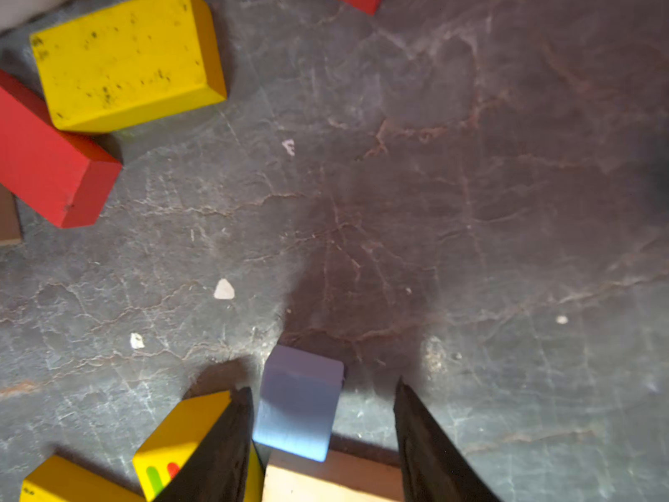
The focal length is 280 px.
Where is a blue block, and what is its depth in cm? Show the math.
Pixel: (302, 379)
Opposite edges: (260, 394), (335, 411)
Span in the image = √((335 − 260)² + (411 − 394)²) = 77 px
Real span ≈ 2.7 cm
Depth = focal length × real span ÷ span in the image = 280 × 2.7 ÷ 77 = 9.8 cm
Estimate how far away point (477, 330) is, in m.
0.103
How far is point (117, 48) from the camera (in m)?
0.091
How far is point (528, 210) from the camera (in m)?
0.096
